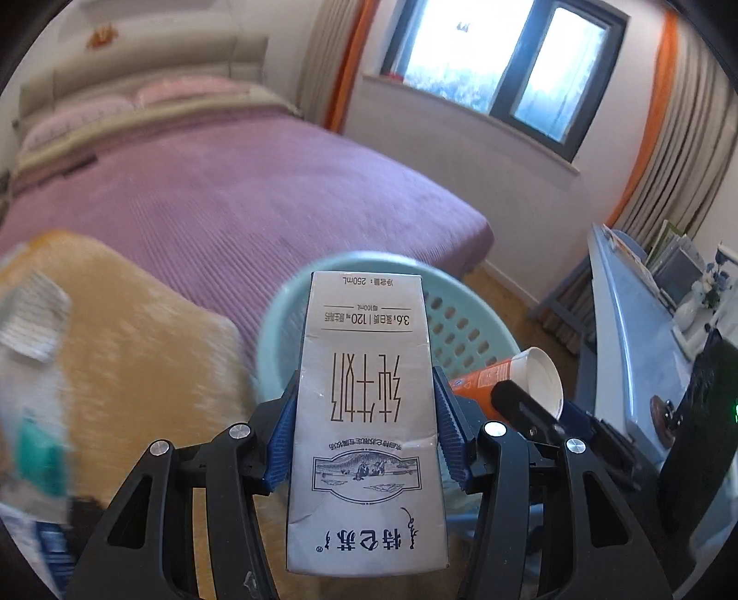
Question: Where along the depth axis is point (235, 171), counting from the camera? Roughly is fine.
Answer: 29 inches

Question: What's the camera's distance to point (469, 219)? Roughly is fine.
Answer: 38 inches

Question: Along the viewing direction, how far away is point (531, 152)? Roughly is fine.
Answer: 49 inches

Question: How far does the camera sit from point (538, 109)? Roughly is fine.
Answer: 46 inches

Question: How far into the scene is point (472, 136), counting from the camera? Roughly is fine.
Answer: 56 inches

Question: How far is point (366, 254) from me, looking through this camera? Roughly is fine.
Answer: 12 inches

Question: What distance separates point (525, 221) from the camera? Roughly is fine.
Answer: 57 inches

